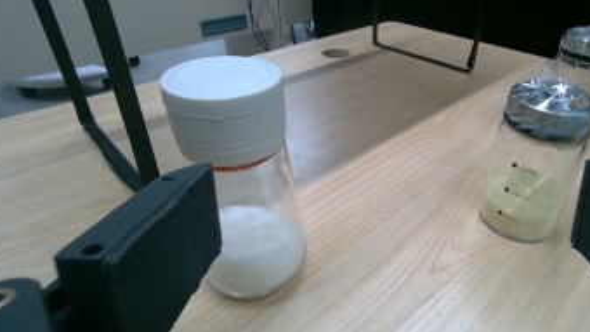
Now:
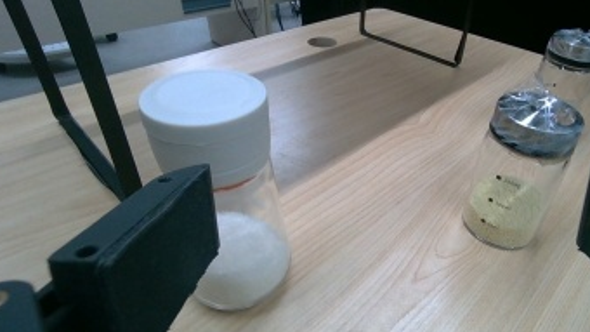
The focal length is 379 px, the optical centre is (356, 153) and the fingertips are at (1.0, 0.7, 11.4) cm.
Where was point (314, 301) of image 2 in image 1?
[330, 291]
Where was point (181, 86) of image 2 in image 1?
[201, 67]
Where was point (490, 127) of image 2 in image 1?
[504, 116]
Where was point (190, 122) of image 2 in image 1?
[208, 96]
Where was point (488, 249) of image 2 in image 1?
[506, 242]
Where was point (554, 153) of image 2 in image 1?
[570, 137]
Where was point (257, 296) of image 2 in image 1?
[273, 284]
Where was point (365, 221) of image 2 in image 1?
[380, 216]
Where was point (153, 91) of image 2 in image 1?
[174, 71]
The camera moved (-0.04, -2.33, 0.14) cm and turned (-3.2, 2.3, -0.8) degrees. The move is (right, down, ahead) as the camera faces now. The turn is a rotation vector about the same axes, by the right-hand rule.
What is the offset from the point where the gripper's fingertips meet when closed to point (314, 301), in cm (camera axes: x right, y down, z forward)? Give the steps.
Same point in image 1: (330, 291)
Lens distortion: small
Corrected for the turn = (330, 291) rotated by (3.2, -2.3, 0.8) degrees = (314, 267)
Parallax in y = 267 - 301 = -34 px
Pixels from centre = 267 - 153 = 114 px
Depth = (focal length * move down - pixels from centre * move ahead) / parallax = (379 * (-2.33) - 114 * 0.14) / (-34) = (-883.07 - 15.96) / (-34) = -899.03 / (-34) = 26.4 cm
Right of the camera = (x - centre x) * depth / focal length = (314 - 356) * 26.4 / 379 = -2.9 cm
Down from the camera = (y - centre y) * depth / focal length = (301 - 153) * 26.4 / 379 = 10.3 cm
From the fingertips = (right, down, depth) - fingertips = (-2.9, 10.3, 26.4) - (1.0, 0.7, 11.4) = (-3.9, 9.6, 15.0) cm
Would the fingertips close on that exact spot? no
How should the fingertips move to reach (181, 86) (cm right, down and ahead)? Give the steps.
Same point in image 1: (201, 67)
Lens distortion: small
Corrected for the turn = (201, 67) rotated by (3.2, -2.3, 0.8) degrees = (182, 40)
Parallax in y = 40 - 86 = -46 px
Pixels from centre = 40 - 153 = -113 px
Depth = (focal length * move down - pixels from centre * move ahead) / parallax = (379 * (-2.33) - (-113) * 0.14) / (-46) = (-883.07 - (-15.82)) / (-46) = -867.25 / (-46) = 18.9 cm
Right of the camera = (x - centre x) * depth / focal length = (181 - 356) * 18.9 / 379 = -8.7 cm
Down from the camera = (y - centre y) * depth / focal length = (86 - 153) * 18.9 / 379 = -3.3 cm
From the fingertips = (right, down, depth) - fingertips = (-8.7, -3.3, 18.9) - (1.0, 0.7, 11.4) = (-9.7, -4.0, 7.5) cm
Would the fingertips close on that exact spot? no
